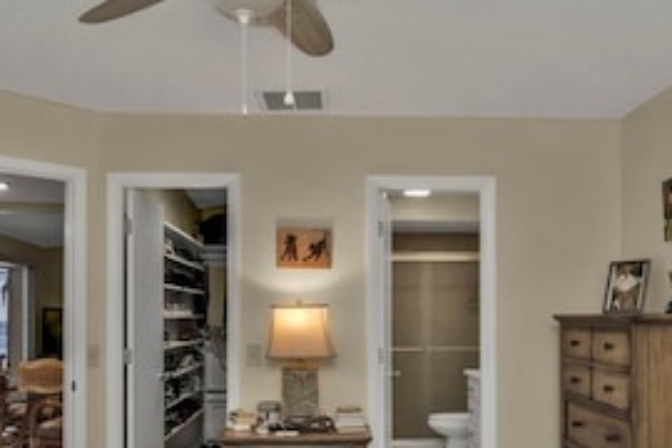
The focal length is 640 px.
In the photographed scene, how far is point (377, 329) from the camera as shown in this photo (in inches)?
148

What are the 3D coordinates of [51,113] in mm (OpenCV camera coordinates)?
(-1564, -574, 3679)

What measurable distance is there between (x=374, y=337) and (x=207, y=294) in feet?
10.9

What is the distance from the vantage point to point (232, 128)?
3.87m

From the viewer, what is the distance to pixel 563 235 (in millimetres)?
3841

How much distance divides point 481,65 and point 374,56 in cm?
52

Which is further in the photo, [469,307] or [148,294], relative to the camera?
[469,307]

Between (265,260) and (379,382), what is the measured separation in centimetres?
99

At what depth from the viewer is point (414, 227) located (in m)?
6.50

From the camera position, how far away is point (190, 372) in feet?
19.2

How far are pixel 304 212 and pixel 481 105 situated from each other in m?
1.16

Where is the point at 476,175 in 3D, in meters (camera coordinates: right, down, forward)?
(0.84, -0.26, 3.89)

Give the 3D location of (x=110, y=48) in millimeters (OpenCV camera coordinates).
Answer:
(-991, -743, 2988)

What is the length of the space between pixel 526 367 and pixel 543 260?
2.11ft

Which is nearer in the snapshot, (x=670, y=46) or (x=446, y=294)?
(x=670, y=46)

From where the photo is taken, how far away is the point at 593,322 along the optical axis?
3057 mm

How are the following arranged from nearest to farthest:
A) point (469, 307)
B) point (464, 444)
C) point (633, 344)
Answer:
point (633, 344) → point (464, 444) → point (469, 307)

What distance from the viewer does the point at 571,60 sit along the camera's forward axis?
3.08m

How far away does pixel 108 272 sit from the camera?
12.2ft

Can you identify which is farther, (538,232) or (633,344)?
(538,232)

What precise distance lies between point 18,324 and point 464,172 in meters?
6.26

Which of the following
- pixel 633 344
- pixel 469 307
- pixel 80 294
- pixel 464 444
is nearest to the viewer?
pixel 633 344

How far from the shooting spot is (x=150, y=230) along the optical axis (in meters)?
4.30
